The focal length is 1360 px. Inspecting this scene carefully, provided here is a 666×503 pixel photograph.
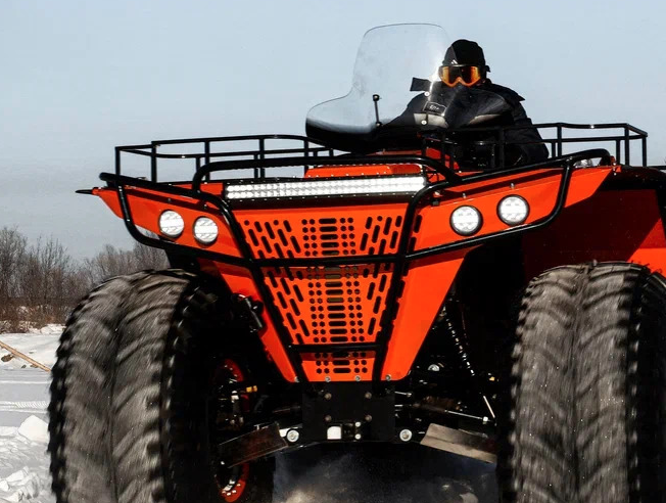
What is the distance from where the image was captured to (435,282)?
5464 mm

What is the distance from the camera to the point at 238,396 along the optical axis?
596 cm

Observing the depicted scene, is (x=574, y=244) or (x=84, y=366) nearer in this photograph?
(x=84, y=366)

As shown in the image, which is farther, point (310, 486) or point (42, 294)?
point (42, 294)

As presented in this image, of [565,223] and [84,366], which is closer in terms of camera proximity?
[84,366]

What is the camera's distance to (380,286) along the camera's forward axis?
548 cm

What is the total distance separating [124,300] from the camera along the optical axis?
5687 millimetres

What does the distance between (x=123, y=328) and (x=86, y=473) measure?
59 cm

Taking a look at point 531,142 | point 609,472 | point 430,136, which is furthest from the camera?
point 430,136

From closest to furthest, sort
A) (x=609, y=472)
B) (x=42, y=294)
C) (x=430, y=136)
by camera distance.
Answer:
1. (x=609, y=472)
2. (x=430, y=136)
3. (x=42, y=294)

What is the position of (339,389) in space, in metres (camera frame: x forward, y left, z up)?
(5.52, -0.03, -0.56)

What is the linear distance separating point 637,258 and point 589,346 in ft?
5.14

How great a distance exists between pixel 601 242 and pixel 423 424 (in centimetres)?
152

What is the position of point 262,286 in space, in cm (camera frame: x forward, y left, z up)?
(561, 29, -14)

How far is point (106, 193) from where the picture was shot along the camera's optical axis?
20.1ft

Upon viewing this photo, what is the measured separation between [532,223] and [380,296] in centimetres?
69

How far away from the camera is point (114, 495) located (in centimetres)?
538

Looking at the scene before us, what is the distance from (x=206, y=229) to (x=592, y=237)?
1930 millimetres

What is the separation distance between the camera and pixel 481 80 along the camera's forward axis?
7.25 meters

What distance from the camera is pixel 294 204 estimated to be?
5.53 m

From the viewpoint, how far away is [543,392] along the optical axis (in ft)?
16.2

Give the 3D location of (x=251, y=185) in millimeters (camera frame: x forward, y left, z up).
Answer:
(5636, 333, 271)

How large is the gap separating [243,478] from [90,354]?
3.38ft
